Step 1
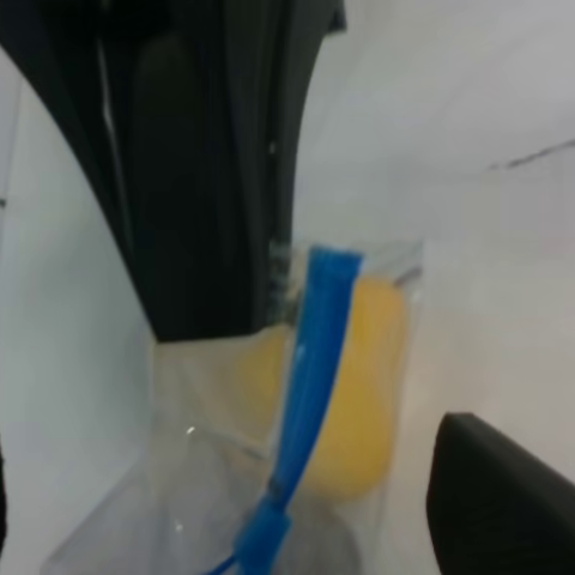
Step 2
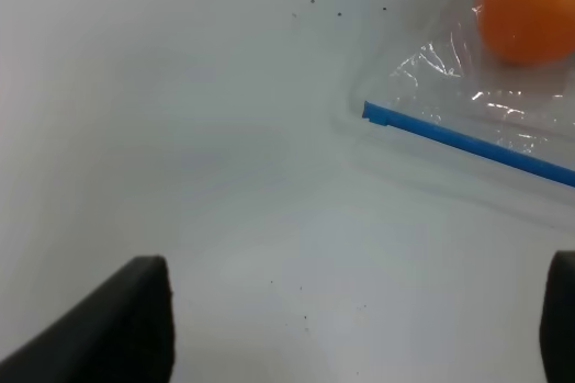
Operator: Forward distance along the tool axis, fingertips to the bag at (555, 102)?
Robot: about 11.3 inches
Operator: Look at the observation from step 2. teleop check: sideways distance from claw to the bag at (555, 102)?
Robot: right 5.2 inches
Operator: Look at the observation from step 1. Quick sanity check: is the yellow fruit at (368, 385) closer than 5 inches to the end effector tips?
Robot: nope
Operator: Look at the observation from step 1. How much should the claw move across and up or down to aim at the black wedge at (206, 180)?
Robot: left 0.1 inches, then up 1.8 inches
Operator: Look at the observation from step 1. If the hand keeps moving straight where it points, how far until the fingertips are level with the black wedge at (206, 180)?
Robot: about 0.9 inches
